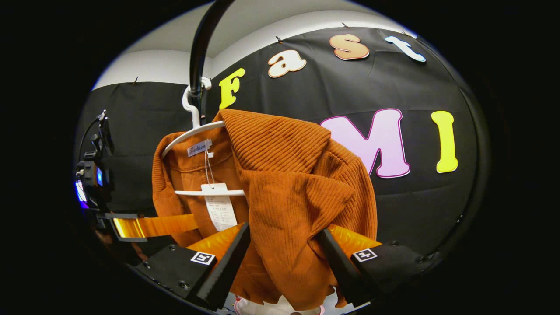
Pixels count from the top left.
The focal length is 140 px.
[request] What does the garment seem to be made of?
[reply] It seems to be made of ribbed corduroy fabric.
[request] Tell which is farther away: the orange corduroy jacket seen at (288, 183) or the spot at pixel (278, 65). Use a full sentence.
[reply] Between the orange corduroy jacket seen at (288, 183) and the spot at pixel (278, 65), the more distant from the lens is the spot at pixel (278, 65).
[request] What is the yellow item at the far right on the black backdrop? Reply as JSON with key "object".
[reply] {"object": "letter I"}
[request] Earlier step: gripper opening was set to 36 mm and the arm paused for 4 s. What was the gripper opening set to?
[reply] 36 mm
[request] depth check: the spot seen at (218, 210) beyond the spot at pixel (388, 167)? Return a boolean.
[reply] false
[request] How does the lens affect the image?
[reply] It gives a wide fisheye view with dark, rounded edges.
